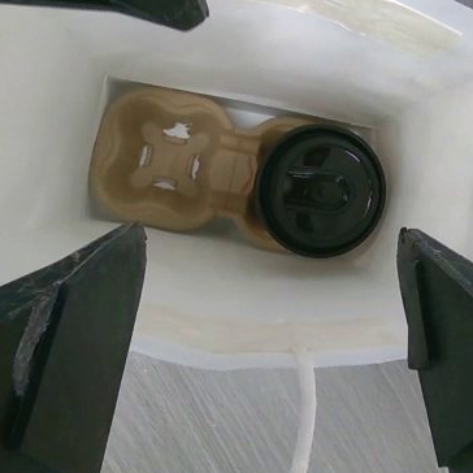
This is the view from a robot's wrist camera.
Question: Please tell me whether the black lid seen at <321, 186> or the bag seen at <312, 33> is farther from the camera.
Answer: the black lid

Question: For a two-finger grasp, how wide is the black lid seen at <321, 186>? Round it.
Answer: 9cm

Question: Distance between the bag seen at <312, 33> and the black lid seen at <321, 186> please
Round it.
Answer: 11cm

